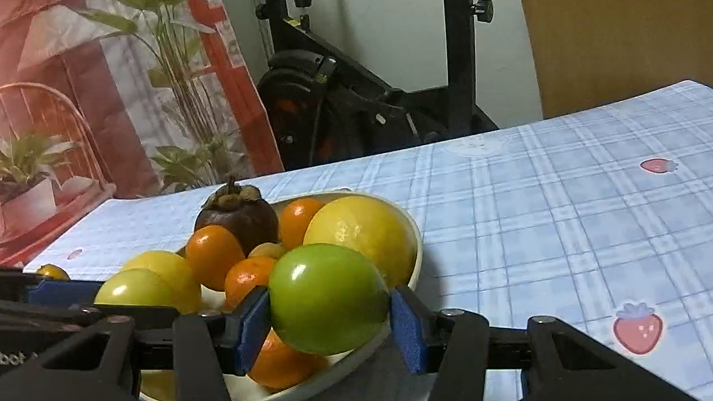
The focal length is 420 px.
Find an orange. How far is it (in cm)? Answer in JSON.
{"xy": [212, 250], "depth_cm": 23.8}
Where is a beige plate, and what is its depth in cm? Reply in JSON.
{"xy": [323, 378], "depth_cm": 15.9}
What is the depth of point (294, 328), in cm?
12.9
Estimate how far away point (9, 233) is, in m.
0.743
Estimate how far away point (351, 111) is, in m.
1.157
